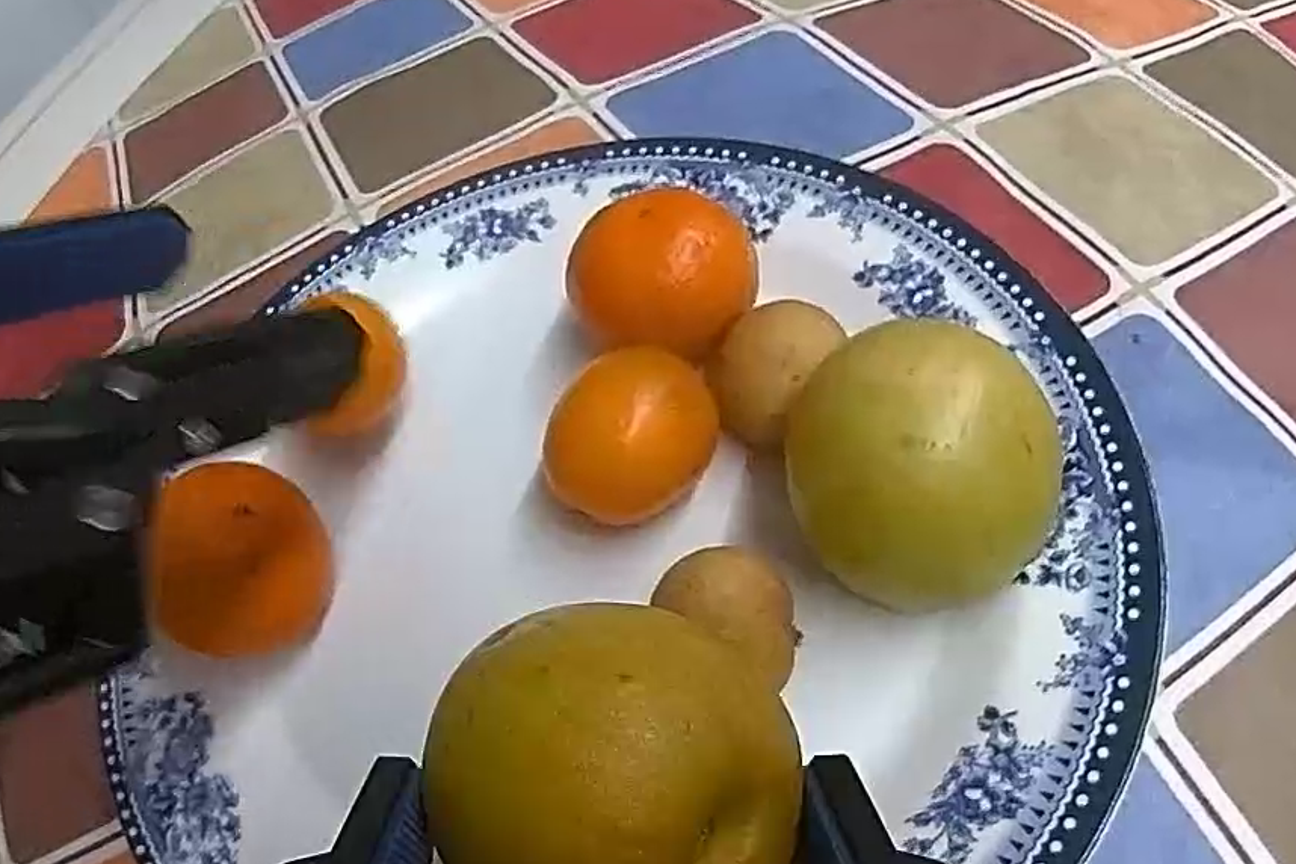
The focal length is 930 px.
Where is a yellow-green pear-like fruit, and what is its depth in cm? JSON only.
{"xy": [615, 786], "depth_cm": 10.1}
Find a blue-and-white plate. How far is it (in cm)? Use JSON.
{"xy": [1097, 456], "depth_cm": 15.8}
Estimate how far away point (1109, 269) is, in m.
0.196
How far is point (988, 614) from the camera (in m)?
0.154
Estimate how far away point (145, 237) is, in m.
0.160
